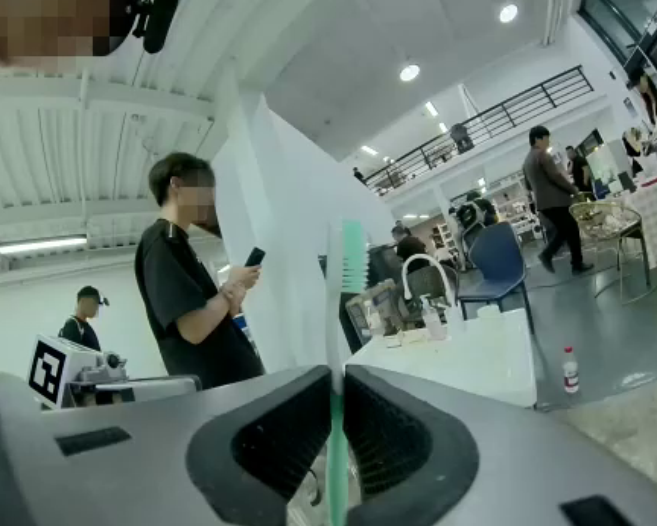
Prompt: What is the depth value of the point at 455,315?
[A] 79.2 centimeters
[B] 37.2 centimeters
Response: A

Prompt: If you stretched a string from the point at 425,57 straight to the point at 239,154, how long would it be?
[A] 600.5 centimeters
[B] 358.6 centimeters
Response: A

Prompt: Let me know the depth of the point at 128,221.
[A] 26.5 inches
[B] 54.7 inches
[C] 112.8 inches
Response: C

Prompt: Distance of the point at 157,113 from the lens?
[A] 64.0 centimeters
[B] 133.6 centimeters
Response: B

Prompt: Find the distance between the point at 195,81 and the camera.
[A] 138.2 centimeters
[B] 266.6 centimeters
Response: A

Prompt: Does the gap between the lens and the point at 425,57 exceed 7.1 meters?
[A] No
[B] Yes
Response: A

